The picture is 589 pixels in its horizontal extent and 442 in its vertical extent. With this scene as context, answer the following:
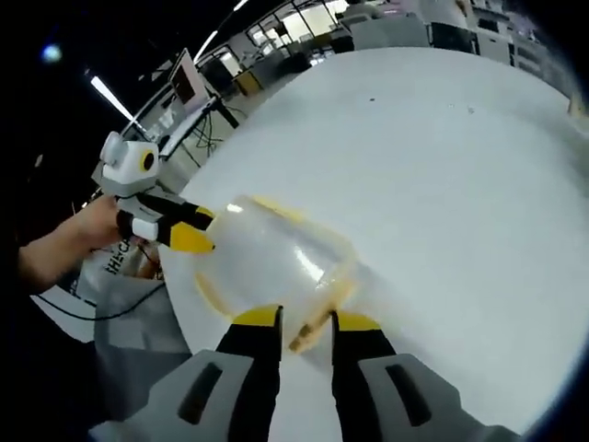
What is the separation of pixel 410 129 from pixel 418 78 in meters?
0.248

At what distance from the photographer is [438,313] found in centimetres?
13.1

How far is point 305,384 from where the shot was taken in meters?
0.150

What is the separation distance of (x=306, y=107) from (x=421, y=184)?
0.387 m

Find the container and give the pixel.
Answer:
(276, 262)

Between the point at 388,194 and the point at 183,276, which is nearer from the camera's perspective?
the point at 388,194

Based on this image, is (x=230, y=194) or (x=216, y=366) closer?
(x=216, y=366)

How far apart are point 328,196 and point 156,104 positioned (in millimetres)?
5987

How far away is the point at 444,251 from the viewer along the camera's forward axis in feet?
0.507

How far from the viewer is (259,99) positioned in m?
3.315

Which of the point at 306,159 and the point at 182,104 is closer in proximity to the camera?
the point at 306,159

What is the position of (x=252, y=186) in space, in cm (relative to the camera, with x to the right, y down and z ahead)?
(-9.5, -7.3, 36.2)

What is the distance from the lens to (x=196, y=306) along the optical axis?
0.276m

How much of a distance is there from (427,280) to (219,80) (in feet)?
19.099

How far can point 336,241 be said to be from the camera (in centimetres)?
22.0

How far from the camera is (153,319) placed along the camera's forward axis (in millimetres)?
277

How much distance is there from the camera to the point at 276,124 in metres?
0.475

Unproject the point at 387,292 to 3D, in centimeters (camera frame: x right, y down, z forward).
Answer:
(8.1, 6.5, 16.6)
